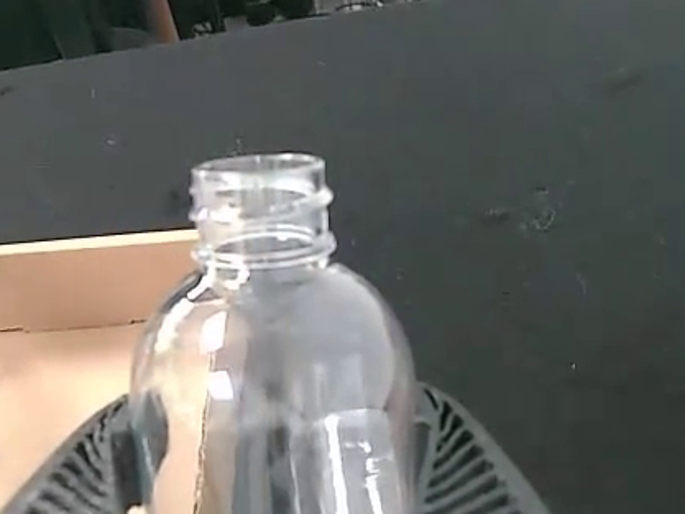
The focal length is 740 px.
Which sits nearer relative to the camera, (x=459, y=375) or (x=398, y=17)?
(x=459, y=375)

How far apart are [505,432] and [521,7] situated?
9.16 inches

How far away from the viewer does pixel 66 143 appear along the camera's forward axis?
377 millimetres

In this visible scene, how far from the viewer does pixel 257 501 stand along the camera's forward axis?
0.11m

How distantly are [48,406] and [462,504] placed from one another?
0.23 metres

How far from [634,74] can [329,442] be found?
0.988 feet

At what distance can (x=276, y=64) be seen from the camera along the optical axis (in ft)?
1.29

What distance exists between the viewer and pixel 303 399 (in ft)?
0.35

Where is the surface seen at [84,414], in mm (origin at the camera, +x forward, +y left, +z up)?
(285, 101, -62)

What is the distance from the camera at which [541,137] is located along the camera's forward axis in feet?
1.11

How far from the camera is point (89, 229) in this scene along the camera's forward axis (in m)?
0.34

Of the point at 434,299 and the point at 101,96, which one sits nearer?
the point at 434,299

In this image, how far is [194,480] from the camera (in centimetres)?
10.8

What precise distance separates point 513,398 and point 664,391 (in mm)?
50

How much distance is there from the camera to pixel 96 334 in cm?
30.6

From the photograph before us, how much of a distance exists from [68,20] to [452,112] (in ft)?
1.80

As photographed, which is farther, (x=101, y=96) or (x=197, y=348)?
(x=101, y=96)

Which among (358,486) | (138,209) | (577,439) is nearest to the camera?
(358,486)

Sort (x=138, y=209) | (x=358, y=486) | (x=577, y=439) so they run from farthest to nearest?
(x=138, y=209) → (x=577, y=439) → (x=358, y=486)

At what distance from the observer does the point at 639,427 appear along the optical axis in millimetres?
256

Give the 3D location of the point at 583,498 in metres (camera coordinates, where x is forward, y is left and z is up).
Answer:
(0.245, -0.078, -0.078)

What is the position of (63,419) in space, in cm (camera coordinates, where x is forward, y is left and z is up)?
(28.5, 10.9, -6.4)

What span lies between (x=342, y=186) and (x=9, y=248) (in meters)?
0.14
